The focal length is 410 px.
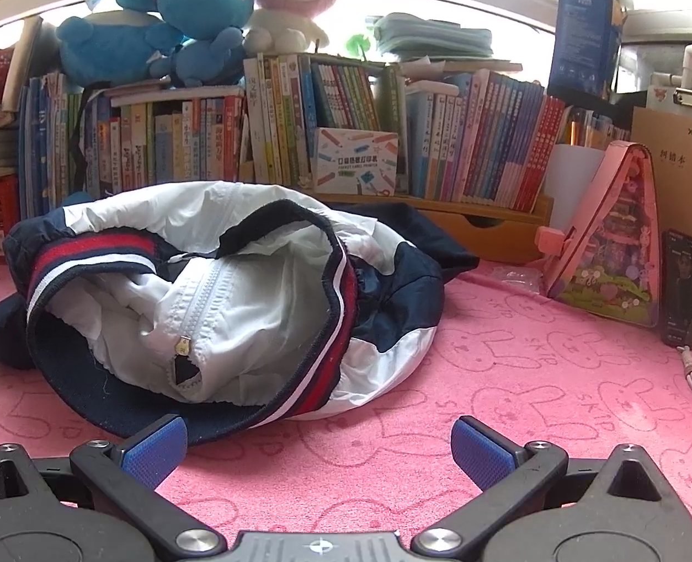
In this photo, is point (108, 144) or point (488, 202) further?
point (488, 202)

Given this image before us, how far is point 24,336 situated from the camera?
0.248 metres

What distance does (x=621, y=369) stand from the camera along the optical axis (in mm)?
366

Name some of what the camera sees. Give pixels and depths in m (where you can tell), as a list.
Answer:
- pink triangular case (610,239): 0.469 m
- white zipper (201,317): 0.257 m
- phone (680,288)
- jacket (223,294): 0.275 m

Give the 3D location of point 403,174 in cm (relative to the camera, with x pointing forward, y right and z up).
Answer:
(62.1, 8.8, 16.4)

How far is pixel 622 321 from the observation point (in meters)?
0.483

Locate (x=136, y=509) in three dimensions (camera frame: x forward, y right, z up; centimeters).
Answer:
(5.6, -3.5, -3.8)

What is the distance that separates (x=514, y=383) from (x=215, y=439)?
0.246 metres

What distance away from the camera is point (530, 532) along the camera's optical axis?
52mm

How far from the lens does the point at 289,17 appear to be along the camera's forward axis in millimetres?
574

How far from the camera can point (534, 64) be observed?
695 mm

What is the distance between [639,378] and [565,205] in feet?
1.081

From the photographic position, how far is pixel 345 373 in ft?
0.900

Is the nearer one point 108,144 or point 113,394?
point 113,394

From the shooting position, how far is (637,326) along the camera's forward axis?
1.563 ft

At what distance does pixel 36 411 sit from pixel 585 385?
456 millimetres

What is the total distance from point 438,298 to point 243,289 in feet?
0.576

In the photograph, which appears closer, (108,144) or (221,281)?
(221,281)
